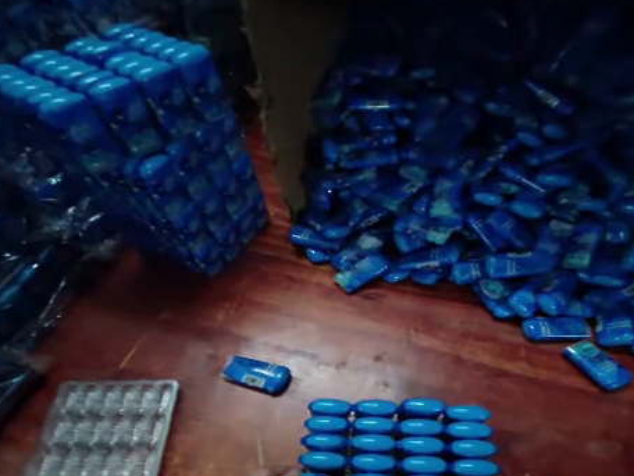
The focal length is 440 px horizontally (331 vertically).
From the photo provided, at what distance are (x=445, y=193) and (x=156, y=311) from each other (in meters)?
0.396

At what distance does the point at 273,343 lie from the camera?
0.484 metres

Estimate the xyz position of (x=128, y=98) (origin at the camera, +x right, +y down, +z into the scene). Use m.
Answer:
(-0.142, -0.133, 0.391)

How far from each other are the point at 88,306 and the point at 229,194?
25.2cm

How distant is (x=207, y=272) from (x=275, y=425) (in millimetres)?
263

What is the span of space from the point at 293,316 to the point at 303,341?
0.147 feet

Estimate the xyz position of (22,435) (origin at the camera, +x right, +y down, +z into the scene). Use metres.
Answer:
(-0.302, 0.264, 0.407)

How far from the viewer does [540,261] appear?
0.493 m

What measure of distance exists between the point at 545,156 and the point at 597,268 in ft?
0.561

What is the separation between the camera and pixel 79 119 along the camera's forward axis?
368 mm

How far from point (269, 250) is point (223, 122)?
212mm

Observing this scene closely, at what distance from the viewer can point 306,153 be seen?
1.951 ft

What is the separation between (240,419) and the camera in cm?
40.7

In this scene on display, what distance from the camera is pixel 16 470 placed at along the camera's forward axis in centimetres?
38.2

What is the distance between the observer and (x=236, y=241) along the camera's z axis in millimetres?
593

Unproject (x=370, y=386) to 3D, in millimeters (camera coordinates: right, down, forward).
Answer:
(56, 206, 426)

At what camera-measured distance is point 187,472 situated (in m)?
0.363

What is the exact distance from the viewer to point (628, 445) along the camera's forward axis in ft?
1.154
